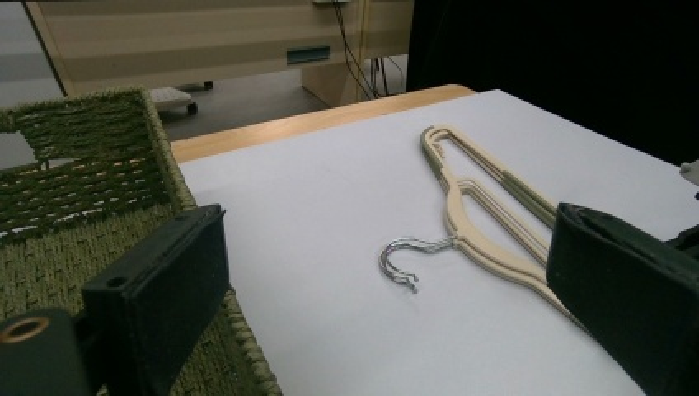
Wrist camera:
pixel x=193, y=65 camera depth - 1341 mm
distance camera to pixel x=84, y=210 - 328 mm
pixel x=462, y=109 range from camera - 611 mm
depth reading for pixel x=581, y=367 - 257 mm
range to pixel x=462, y=236 - 353 mm
pixel x=518, y=309 vs pixel x=670, y=345 closest - pixel x=670, y=345
